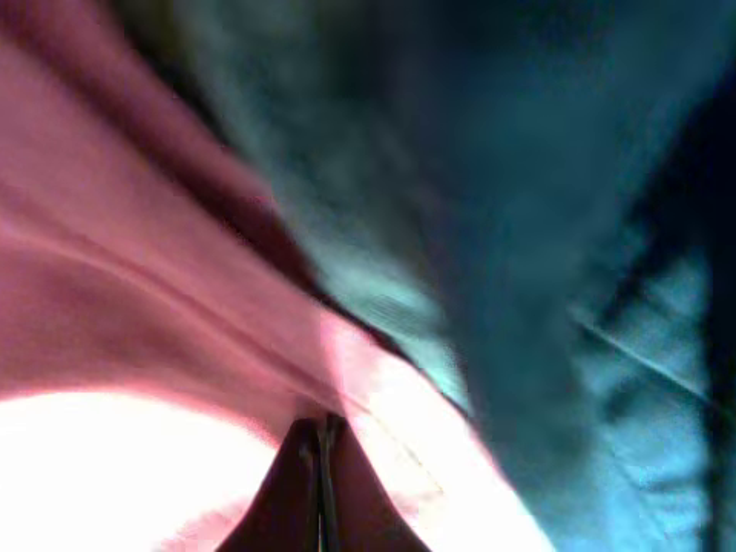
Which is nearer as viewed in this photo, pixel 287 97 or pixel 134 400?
pixel 287 97

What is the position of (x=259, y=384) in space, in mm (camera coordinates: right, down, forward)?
(-17, 17, 79)

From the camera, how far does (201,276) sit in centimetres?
6.1

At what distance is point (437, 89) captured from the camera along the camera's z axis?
0.040 m

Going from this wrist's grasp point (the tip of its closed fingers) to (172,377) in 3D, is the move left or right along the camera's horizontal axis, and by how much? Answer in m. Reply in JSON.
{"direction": "left", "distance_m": 0.021}

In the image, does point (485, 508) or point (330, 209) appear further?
point (485, 508)

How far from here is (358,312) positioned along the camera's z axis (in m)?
0.068

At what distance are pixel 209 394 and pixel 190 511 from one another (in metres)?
0.036

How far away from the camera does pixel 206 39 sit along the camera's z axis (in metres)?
0.041

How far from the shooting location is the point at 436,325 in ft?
0.225

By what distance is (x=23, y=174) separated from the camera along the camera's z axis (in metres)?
0.051

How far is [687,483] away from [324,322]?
0.050 metres

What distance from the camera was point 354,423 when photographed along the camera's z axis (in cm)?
8.5

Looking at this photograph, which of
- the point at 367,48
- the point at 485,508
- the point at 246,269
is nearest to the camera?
the point at 367,48

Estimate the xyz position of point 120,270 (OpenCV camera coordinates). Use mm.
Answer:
(-32, -1, 60)

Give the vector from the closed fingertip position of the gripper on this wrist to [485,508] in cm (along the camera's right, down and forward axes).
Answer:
(3.4, 1.2, 0.8)

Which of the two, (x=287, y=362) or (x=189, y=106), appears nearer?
(x=189, y=106)

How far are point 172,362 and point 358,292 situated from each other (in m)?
0.032

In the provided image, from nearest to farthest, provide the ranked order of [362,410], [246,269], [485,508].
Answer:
[246,269], [362,410], [485,508]

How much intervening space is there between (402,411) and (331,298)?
0.093 ft

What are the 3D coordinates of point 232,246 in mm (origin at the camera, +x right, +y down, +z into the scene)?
(-17, -4, 59)

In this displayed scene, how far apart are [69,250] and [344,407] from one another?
0.156ft

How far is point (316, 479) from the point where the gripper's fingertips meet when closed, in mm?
25

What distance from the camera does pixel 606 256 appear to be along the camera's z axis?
4.7 centimetres

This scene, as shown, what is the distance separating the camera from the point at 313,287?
6.5cm
